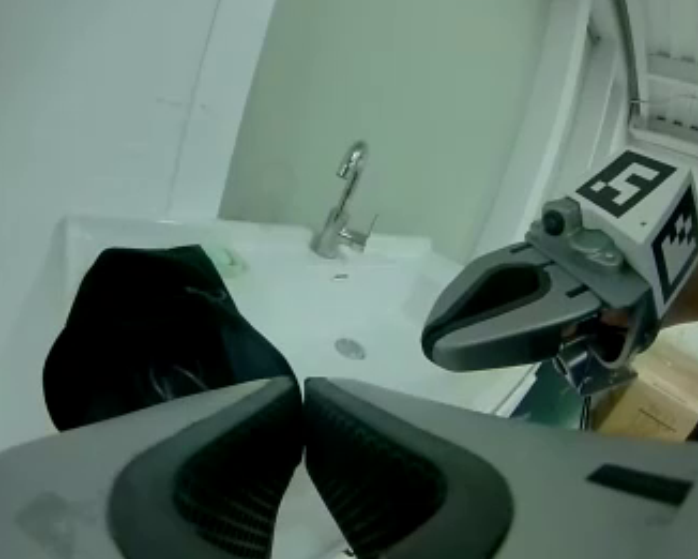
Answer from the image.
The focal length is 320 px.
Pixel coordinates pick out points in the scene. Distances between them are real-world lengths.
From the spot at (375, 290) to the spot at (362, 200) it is 32.5 cm.
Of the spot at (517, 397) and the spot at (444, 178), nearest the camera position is the spot at (517, 397).
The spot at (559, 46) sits 135.0 cm from the camera.
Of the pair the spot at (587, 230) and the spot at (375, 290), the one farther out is the spot at (375, 290).
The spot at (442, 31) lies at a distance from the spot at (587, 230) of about 105.3 cm.
